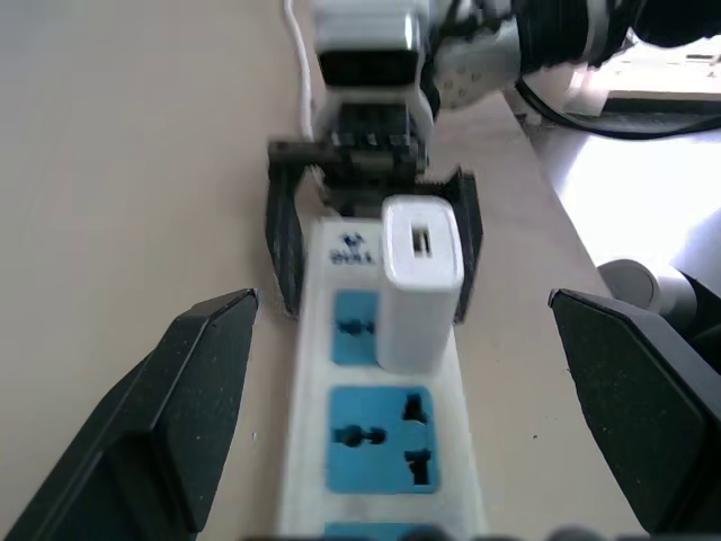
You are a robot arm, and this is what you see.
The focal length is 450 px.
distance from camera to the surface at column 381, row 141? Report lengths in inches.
It's roughly 7.9 in from the lens.
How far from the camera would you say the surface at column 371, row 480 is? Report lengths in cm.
I'd estimate 12.3 cm.
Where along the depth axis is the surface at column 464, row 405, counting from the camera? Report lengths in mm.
Roughly 141 mm from the viewpoint.
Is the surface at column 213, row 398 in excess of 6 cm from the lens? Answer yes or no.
yes
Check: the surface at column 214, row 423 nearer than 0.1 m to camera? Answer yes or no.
yes
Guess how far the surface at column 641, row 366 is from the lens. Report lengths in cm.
It's about 7.1 cm away.
